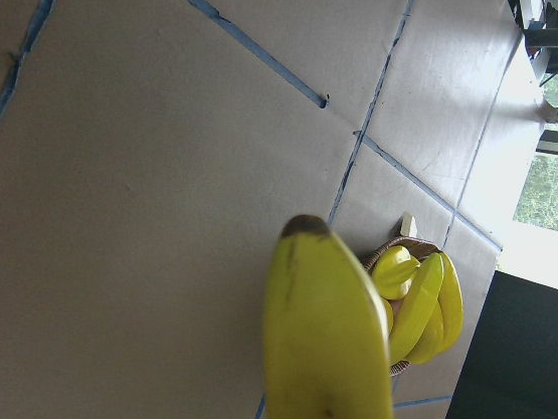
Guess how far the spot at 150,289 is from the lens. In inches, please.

17 in.

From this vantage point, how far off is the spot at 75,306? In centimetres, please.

37 cm.

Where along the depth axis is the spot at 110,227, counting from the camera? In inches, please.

15 in.

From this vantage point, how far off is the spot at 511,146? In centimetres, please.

108 cm.

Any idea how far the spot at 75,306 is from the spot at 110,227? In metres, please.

0.07 m.

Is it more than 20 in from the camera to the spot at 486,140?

Yes.

